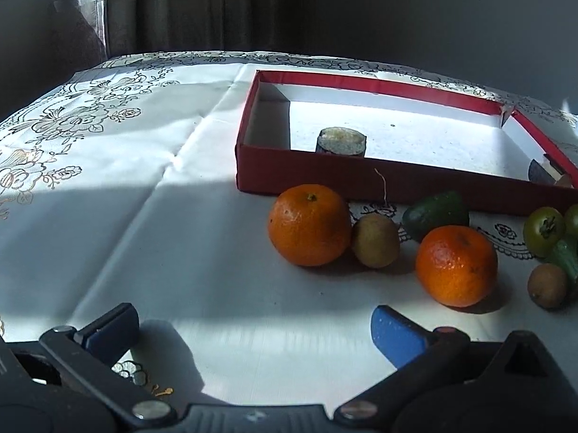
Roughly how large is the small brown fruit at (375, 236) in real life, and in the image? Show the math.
Physical span: about 2.9 cm
Edge pixels: (375, 213), (375, 268)
Apparent span = 268 - 213 = 55 px
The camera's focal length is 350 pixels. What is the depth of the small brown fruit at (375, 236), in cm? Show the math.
Distance from the camera = focal length * physical span / apparent span = 350 * 2.9 / 55 = 18.5 cm
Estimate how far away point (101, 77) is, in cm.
48.7
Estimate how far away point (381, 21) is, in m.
1.06
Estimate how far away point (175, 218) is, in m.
0.22
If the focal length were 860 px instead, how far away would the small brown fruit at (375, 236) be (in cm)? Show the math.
Distance from the camera = focal length * physical span / apparent span = 860 * 2.9 / 55 = 45.3 cm
